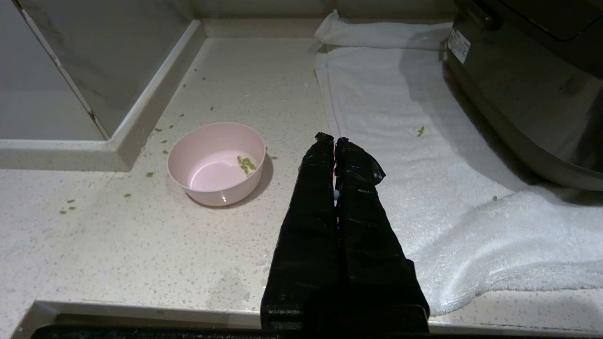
- additional distance the point at [282, 38] beyond the cooker at [528, 84]: 33.4 cm
- the bowl at [216, 162] camera distance: 41.9 cm
- proximity winner the point at [444, 299] vs the point at [266, 199]: the point at [444, 299]
- estimated depth of the point at [459, 289]: 29.6 cm
- the point at [456, 171] depth value: 39.5 cm
